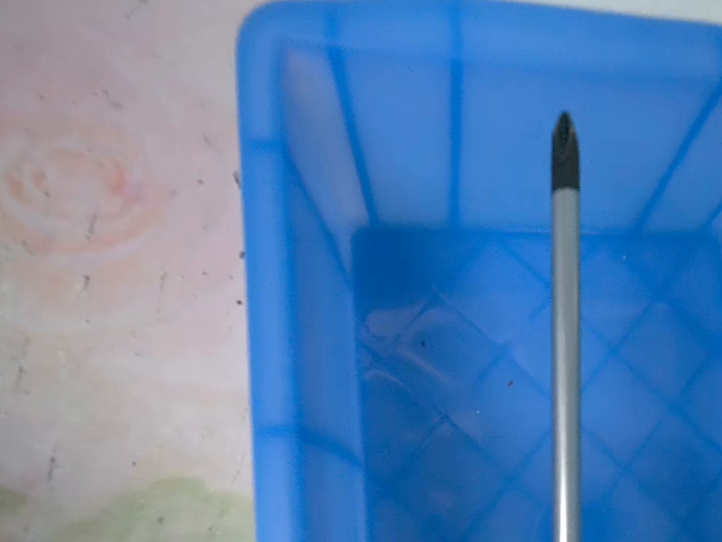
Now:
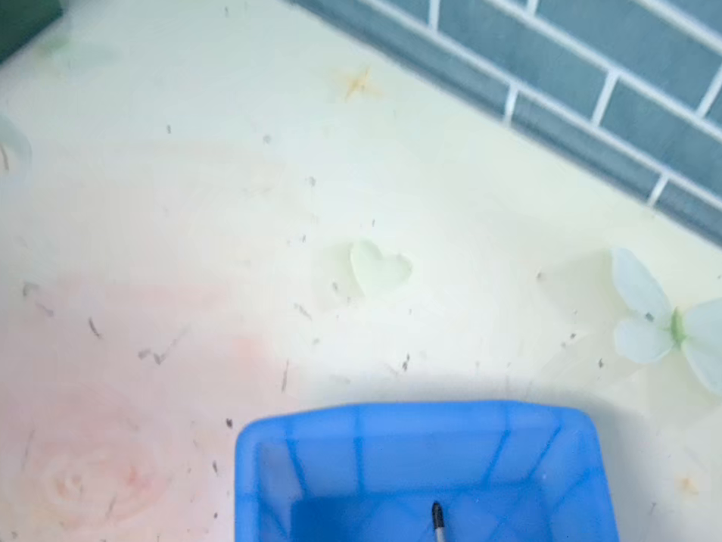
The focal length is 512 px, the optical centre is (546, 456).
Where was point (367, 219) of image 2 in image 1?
out of view
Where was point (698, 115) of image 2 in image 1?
out of view
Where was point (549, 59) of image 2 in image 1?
out of view
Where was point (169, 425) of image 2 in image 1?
[166, 109]
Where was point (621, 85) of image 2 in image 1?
out of view
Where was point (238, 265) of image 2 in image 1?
out of view
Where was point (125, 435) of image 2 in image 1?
[102, 118]
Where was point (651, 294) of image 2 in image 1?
out of view
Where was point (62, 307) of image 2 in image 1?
out of view
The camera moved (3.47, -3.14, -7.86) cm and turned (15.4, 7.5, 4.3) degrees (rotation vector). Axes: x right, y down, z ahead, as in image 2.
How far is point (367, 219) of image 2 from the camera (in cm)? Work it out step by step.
Same point in image 1: out of view, so can't triangulate
Estimated depth ≈ 30.3 cm
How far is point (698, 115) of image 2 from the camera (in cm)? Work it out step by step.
Same point in image 1: out of view, so can't triangulate
Estimated depth ≈ 34.2 cm
